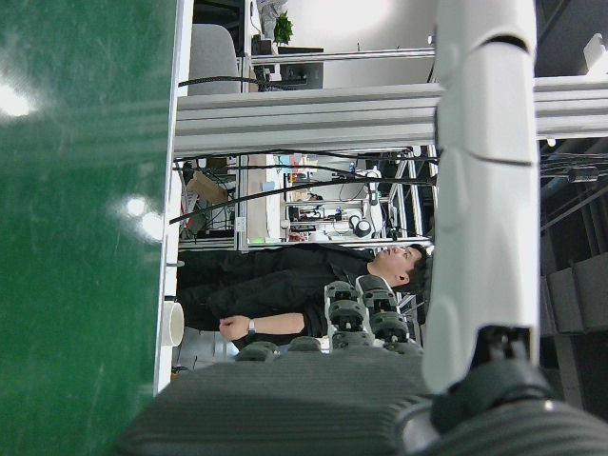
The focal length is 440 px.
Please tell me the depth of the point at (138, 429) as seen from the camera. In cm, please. Around 7.8 centimetres.
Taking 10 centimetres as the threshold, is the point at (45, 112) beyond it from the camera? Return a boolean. True
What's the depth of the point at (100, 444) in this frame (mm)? Around 196 millimetres.
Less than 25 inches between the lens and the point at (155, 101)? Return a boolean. True
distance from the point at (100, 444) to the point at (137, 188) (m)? Around 0.131 metres.
